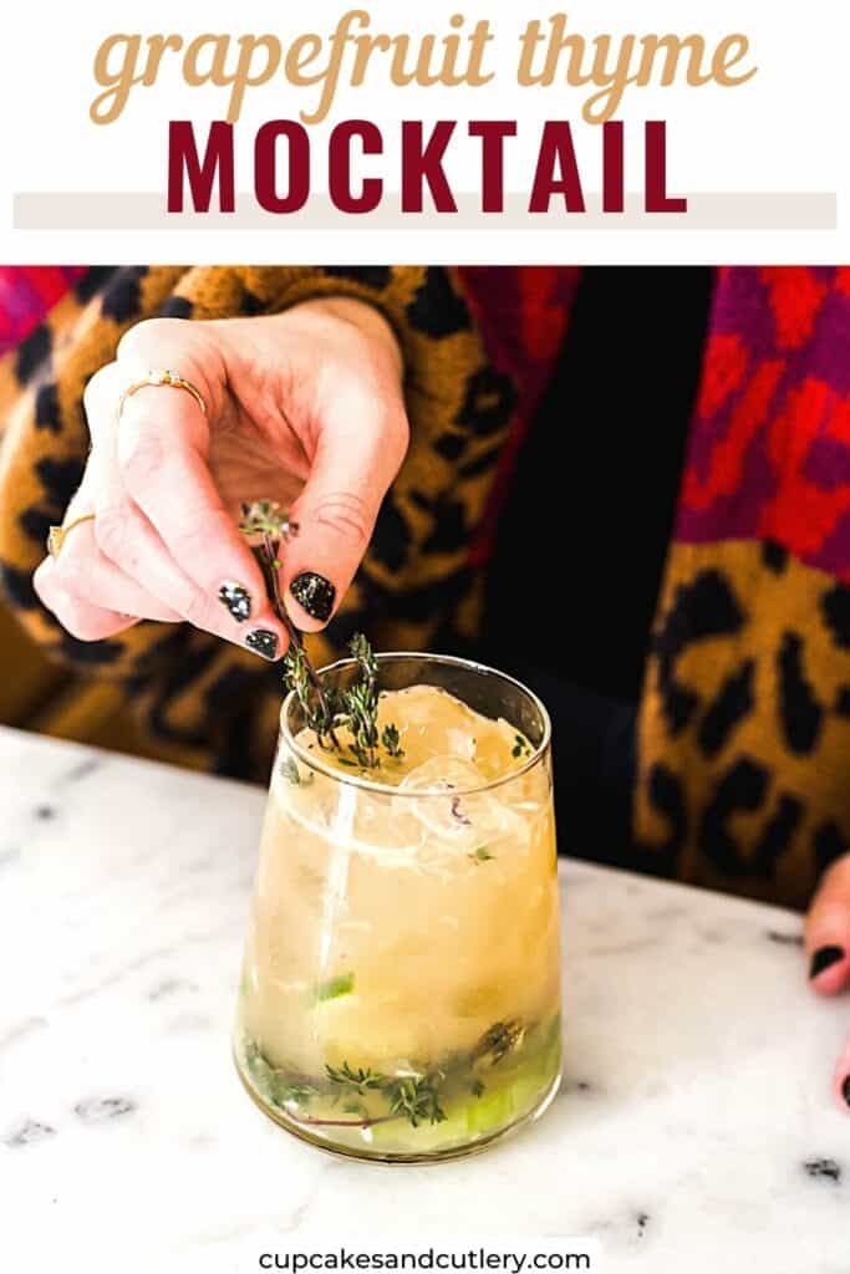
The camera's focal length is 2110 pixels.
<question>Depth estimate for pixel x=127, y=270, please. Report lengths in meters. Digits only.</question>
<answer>0.736</answer>
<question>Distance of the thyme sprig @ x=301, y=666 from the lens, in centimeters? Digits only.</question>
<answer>55.0</answer>
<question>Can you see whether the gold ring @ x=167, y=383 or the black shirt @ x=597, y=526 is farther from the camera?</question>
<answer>black shirt</answer>
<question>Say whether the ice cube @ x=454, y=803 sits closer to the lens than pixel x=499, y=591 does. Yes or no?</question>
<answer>yes</answer>
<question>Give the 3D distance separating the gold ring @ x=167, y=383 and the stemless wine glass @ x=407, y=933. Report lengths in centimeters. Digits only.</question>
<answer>17.0</answer>
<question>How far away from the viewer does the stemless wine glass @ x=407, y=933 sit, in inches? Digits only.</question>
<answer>21.1</answer>
